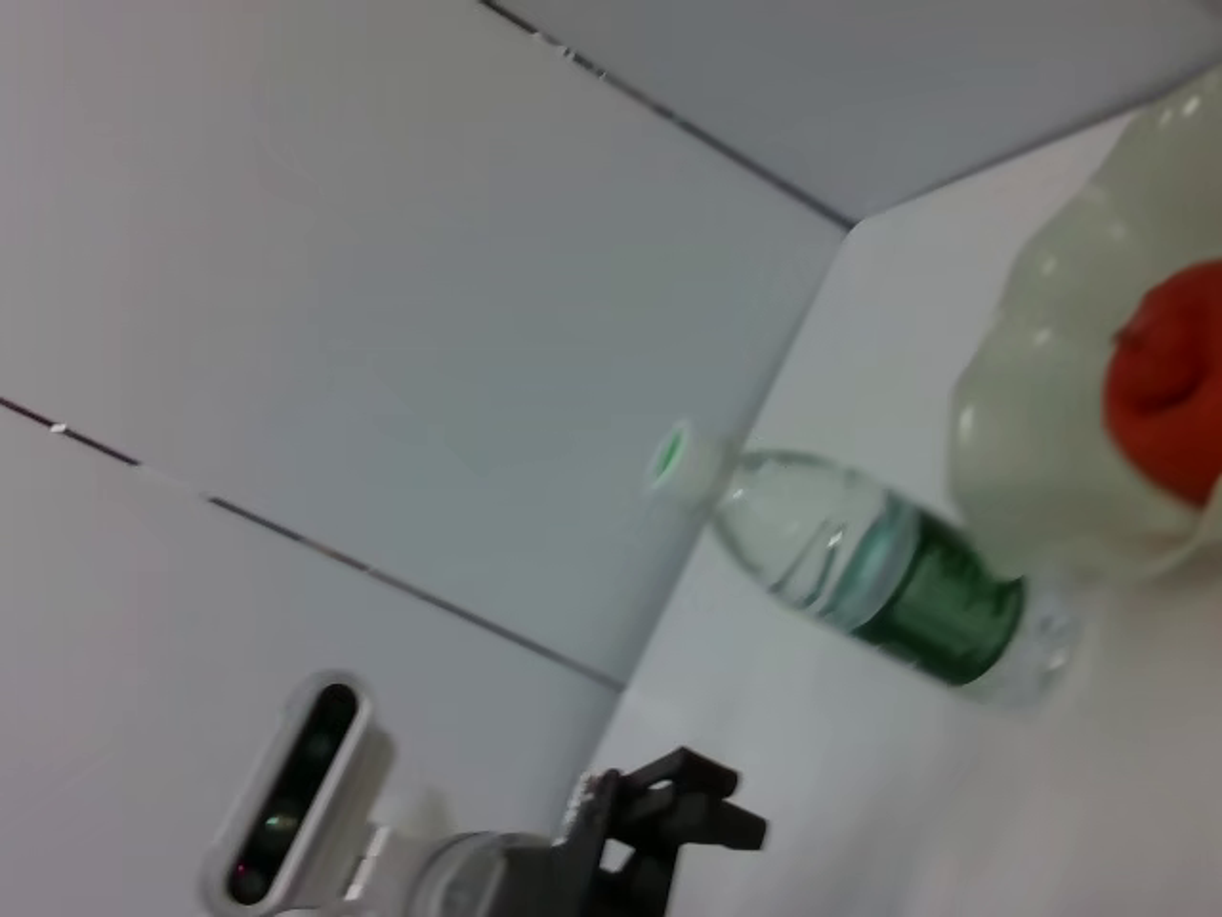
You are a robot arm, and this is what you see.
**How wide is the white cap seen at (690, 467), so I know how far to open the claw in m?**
About 0.029 m across.

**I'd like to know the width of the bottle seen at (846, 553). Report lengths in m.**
I'd say 0.055 m.

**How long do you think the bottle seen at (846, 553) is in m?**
My estimate is 0.179 m.

